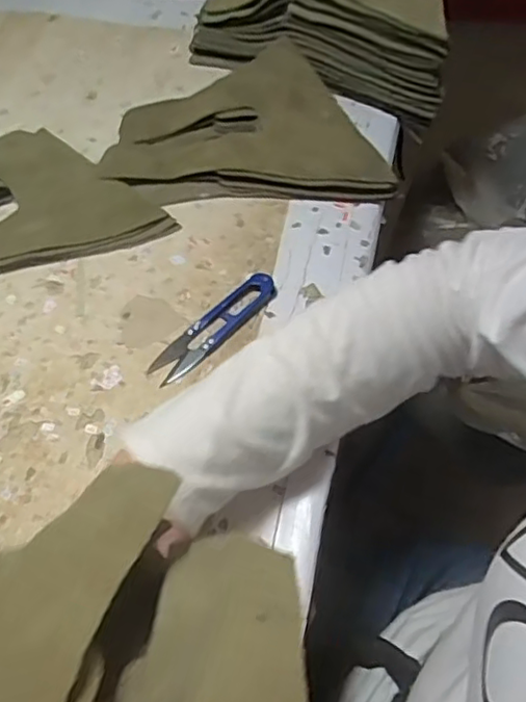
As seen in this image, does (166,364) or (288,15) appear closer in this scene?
(166,364)

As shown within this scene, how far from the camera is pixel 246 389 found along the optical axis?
13.68 inches

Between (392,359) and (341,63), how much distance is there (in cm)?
27.7

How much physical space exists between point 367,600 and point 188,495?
0.263 metres

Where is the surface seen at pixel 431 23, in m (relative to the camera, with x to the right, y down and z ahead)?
(0.118, -0.229, 0.473)

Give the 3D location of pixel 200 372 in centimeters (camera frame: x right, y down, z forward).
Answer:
(-4.1, 1.4, 42.7)

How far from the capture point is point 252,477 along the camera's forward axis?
35.0 cm

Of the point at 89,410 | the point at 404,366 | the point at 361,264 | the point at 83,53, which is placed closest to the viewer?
the point at 404,366

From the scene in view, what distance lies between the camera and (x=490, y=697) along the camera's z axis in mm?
238

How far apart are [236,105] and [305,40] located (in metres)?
0.076

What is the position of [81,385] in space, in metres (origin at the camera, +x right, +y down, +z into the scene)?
(-0.119, 0.023, 0.425)

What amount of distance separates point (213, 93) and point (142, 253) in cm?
15.9

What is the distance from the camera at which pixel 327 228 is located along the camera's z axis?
48.3 centimetres

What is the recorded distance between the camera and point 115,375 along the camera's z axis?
1.401ft

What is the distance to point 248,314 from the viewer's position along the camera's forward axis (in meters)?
0.445

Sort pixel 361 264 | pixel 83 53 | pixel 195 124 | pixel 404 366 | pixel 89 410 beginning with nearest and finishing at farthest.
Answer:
pixel 404 366
pixel 89 410
pixel 361 264
pixel 195 124
pixel 83 53

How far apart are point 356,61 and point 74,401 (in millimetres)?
335

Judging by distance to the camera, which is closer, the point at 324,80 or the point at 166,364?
the point at 166,364

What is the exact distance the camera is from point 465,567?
1.748 ft

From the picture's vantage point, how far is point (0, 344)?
17.38 inches

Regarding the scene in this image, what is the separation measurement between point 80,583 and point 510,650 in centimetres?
15.4

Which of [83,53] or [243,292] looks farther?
[83,53]

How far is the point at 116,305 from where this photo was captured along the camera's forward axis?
45.6 cm
